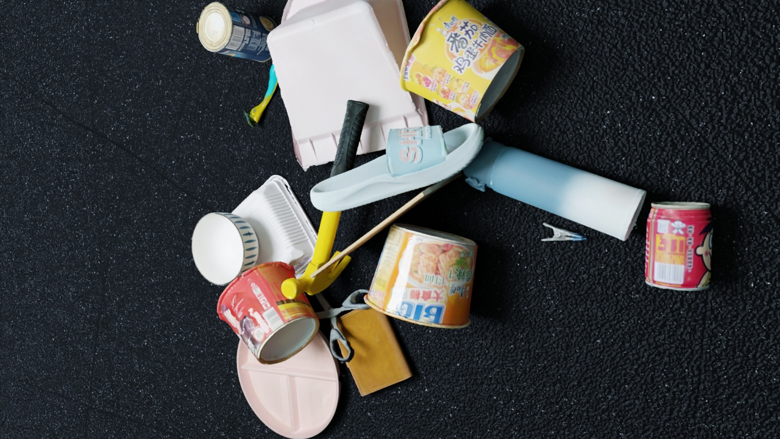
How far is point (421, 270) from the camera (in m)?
0.709
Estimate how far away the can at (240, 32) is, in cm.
90.5
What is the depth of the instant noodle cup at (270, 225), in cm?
95.2
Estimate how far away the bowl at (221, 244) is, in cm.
91.3
